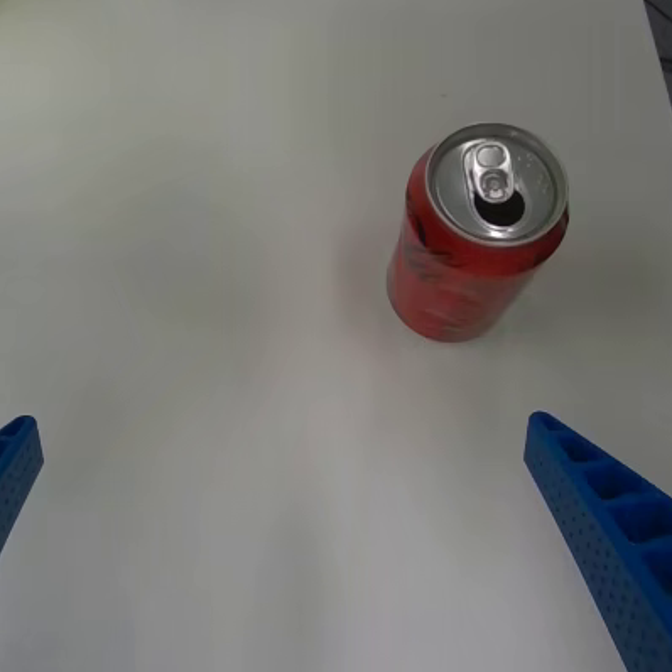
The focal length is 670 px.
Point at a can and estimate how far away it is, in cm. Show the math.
Pixel: (475, 220)
Edge pixels: (409, 179), (529, 278)
Size in the image = √((529 - 409)² + (278 - 179)²) = 156 px
Physical size ≈ 6.2 cm
Distance = focal length × physical size / size in the image = 670 × 6.2 / 156 = 26.6 cm
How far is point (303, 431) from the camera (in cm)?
34.2
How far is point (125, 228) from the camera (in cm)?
39.6
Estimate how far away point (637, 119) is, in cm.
40.4
